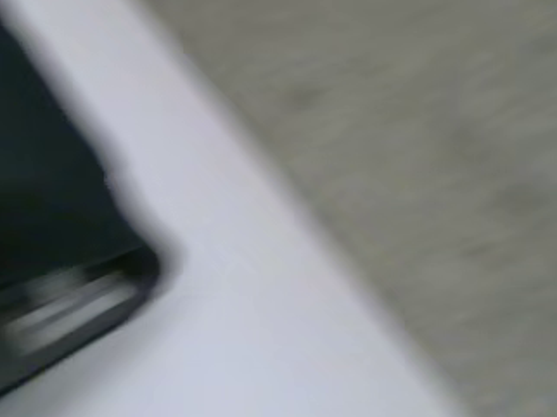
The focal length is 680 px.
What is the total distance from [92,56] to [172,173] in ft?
0.390

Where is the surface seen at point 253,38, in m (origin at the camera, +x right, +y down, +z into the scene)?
(-0.024, -0.163, 0.646)

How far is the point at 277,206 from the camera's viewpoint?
628 mm

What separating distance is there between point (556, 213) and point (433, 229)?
98 millimetres

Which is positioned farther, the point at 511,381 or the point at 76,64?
the point at 511,381

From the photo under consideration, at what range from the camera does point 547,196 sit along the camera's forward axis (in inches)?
23.67

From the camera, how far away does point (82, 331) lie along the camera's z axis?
328 millimetres

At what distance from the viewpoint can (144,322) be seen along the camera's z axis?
37.9cm

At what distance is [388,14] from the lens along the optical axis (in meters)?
0.604

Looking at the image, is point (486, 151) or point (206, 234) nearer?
point (206, 234)

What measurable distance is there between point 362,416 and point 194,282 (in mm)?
163

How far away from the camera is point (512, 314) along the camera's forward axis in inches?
24.92

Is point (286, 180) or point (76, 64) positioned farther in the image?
point (286, 180)

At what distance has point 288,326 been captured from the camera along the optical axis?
50.4 cm

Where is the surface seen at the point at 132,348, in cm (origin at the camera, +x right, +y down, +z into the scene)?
(-7.7, 7.3, 35.8)

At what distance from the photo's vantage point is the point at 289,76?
2.112ft

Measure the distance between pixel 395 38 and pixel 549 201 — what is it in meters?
0.185

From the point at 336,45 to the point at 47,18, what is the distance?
26.2 cm

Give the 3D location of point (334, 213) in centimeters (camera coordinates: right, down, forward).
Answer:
(5.1, 0.4, 66.2)

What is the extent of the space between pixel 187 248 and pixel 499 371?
333mm

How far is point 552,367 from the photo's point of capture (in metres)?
0.634
